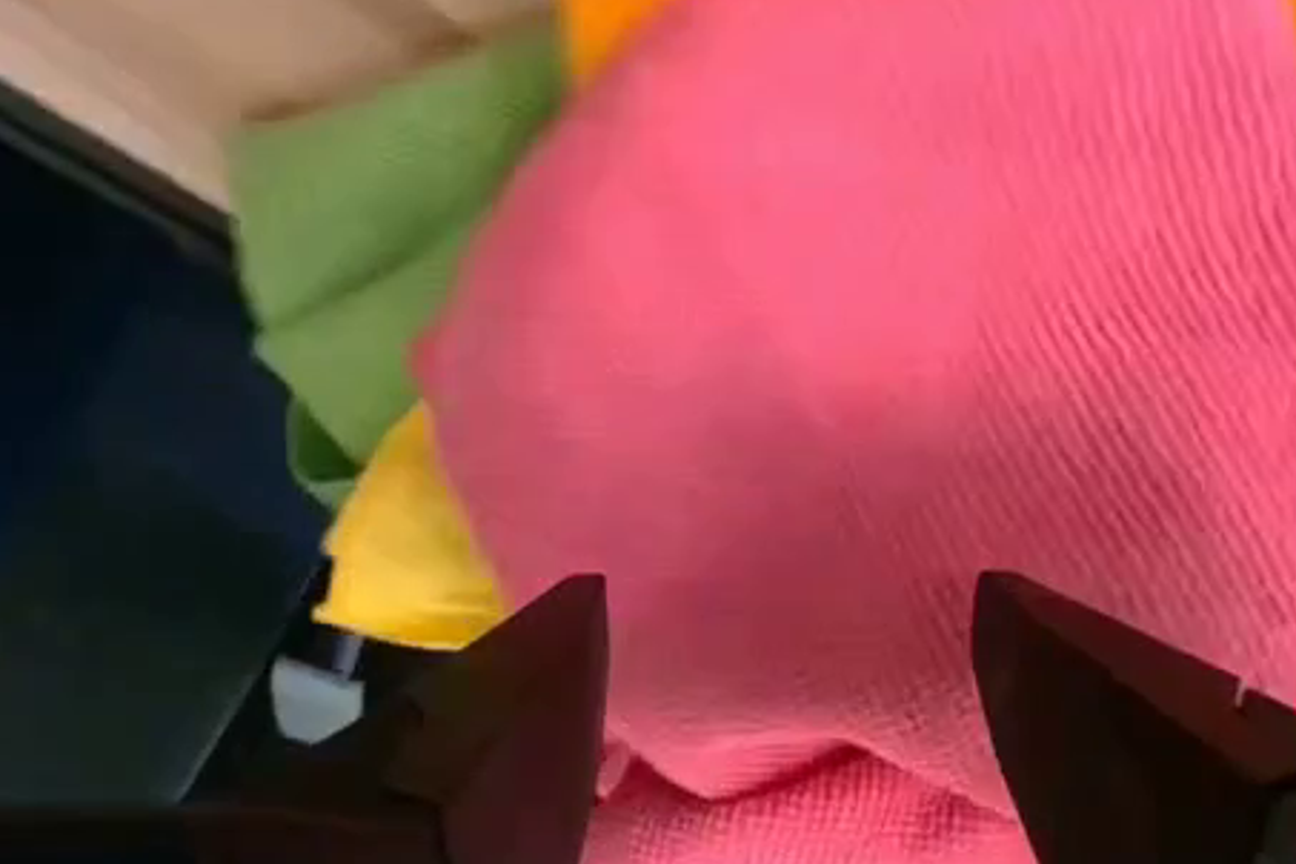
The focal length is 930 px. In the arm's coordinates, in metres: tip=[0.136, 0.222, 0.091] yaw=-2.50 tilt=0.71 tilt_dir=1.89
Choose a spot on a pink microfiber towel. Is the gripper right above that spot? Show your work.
Pink microfiber towel: pixel (931, 367)
Where the gripper would land: (864, 365)
Offset right in the image ≈ 0.009 m
Offset up in the image ≈ 0.001 m
Image right, in the arm's axes = (cos(yaw), sin(yaw)) = (cos(-2.50), sin(-2.50)) = (-0.801, -0.598)
Image up, in the arm's axes = (-sin(yaw), cos(yaw)) = (0.598, -0.801)
Move = offset right × image right + offset up × image up = 0.009 × (-0.801, -0.598) + 0.001 × (0.598, -0.801) = (-0.007, -0.006) m
Target = tip + move = (0.136, 0.222) + (-0.007, -0.006) = (0.129, 0.216) m
Distance to move = √((-0.007)² + (-0.006)²) = 0.009 m
Lined up (within 0.02 m)? 0.009 < 0.02, so yes
